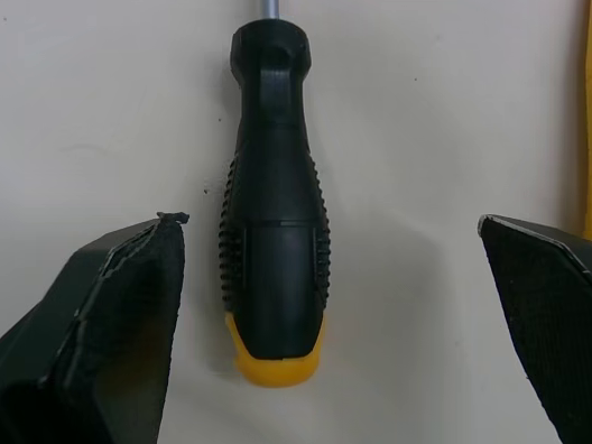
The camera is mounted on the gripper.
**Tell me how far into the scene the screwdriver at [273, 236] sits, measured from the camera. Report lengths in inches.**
about 3.8 in

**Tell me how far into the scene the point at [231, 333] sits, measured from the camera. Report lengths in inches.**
about 3.9 in

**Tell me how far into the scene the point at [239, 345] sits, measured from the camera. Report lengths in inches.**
about 3.8 in

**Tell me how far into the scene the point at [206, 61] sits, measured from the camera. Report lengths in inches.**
about 4.6 in

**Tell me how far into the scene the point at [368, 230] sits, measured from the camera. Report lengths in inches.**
about 4.4 in

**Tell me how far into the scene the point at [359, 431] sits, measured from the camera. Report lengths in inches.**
about 4.1 in

